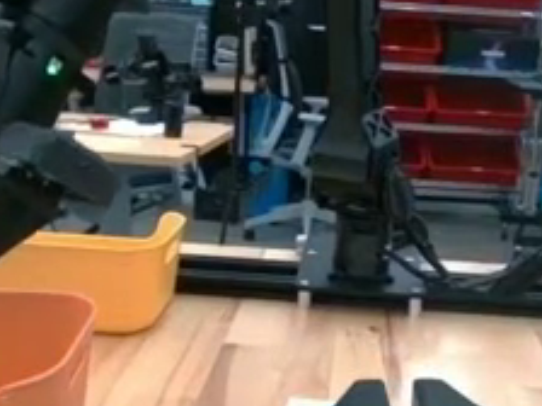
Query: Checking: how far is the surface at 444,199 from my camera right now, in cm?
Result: 441.6 cm
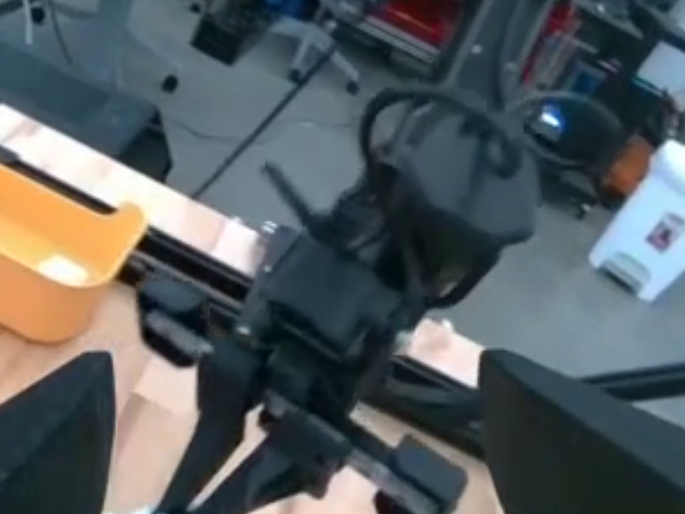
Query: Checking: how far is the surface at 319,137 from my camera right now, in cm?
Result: 332.4 cm
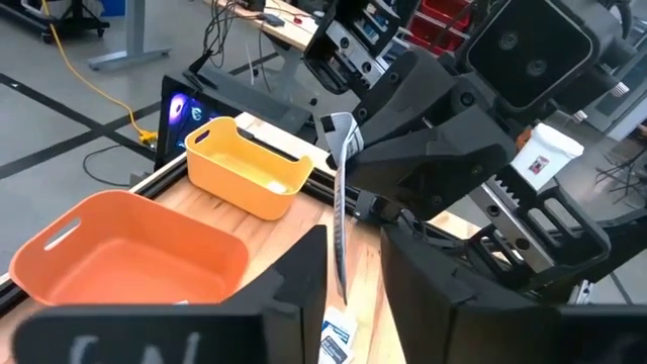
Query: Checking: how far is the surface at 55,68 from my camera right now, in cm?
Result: 207.2 cm
